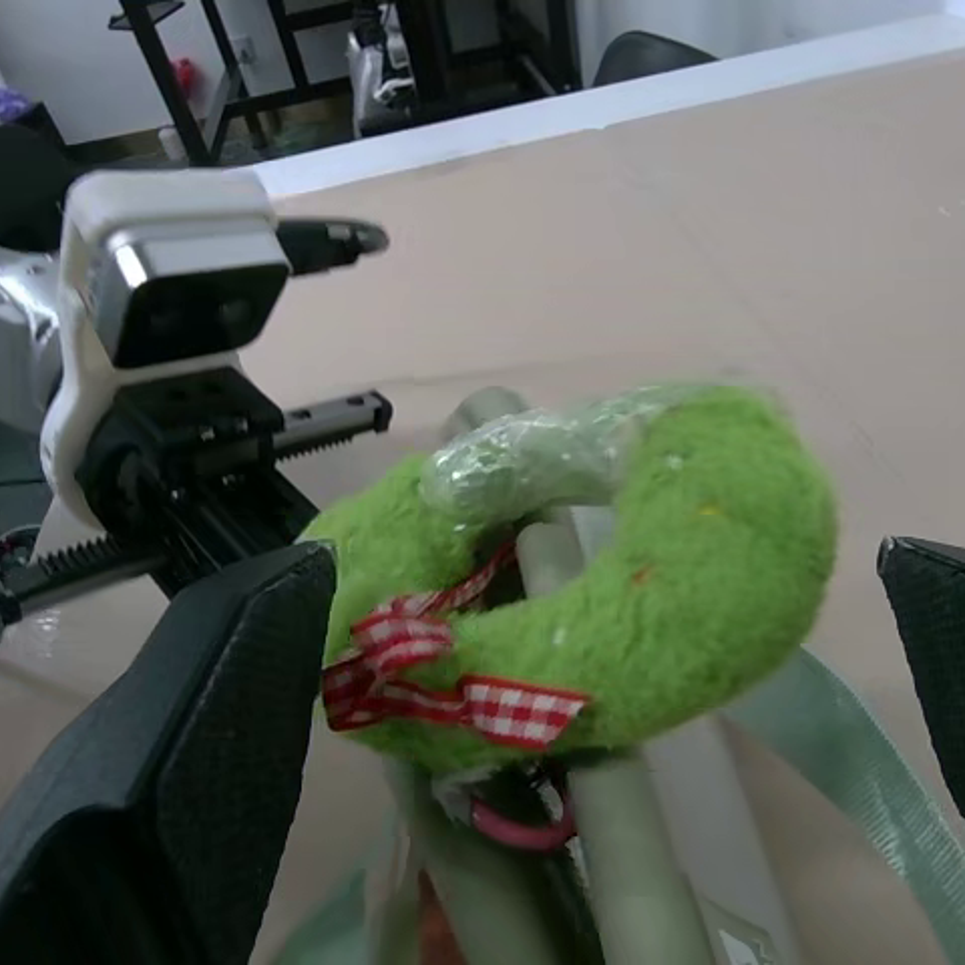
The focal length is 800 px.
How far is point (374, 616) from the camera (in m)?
0.111
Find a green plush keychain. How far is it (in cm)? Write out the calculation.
Location: (700, 594)
Edges: (541, 413), (608, 747)
Apparent span = sqrt((608 - 541)^2 + (747 - 413)^2) = 341 px
Physical span ≈ 4.3 cm
Depth = focal length * physical span / apparent span = 800 * 4.3 / 341 = 10.1 cm
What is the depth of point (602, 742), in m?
0.095
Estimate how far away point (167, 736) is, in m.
0.061
